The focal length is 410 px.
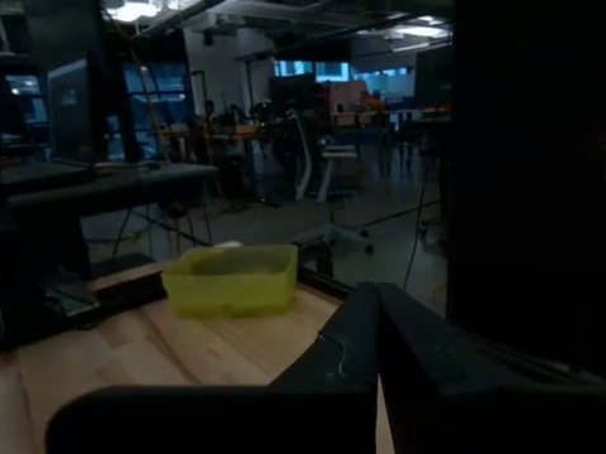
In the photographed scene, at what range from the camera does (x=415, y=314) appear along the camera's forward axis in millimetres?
81

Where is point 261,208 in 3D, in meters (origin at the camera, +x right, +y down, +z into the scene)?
(-0.440, -0.200, 4.594)

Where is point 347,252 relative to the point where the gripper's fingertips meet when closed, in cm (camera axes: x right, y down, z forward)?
(33.6, 18.4, 307.1)

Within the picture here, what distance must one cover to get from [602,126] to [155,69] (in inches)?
204.87

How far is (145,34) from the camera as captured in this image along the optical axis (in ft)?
17.611

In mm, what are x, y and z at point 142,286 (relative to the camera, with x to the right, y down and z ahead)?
(-264, 99, 699)

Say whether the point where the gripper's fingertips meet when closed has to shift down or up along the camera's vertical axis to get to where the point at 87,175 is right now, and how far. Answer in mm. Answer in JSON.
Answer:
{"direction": "up", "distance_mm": 134}

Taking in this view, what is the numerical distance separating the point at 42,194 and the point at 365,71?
16.932ft

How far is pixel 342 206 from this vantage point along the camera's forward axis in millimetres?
3244

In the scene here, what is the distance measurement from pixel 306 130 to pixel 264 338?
279.3cm

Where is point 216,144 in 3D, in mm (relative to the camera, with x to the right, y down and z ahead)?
(-1063, -1029, 5222)

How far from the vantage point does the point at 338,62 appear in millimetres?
5435

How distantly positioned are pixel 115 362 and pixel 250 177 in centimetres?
451.6

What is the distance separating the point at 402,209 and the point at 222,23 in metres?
3.478

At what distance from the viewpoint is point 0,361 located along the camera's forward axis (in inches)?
21.49

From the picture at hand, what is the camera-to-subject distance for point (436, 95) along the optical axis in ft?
10.083

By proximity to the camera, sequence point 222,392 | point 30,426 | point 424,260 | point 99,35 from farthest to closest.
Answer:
1. point 424,260
2. point 99,35
3. point 30,426
4. point 222,392

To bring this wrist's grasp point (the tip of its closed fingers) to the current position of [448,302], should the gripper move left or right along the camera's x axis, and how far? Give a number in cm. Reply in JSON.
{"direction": "right", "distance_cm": 63.5}

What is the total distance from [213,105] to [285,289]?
17.172 feet

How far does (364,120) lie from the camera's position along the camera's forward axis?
16.422 ft

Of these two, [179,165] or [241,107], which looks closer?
[179,165]

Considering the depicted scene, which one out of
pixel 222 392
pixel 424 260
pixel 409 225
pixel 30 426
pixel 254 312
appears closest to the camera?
pixel 222 392

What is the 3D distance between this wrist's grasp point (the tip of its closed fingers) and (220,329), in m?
0.498

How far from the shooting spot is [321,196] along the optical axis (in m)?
3.060

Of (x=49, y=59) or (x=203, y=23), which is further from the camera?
(x=203, y=23)

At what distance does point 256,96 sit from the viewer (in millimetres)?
5526

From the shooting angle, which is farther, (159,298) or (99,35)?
(99,35)
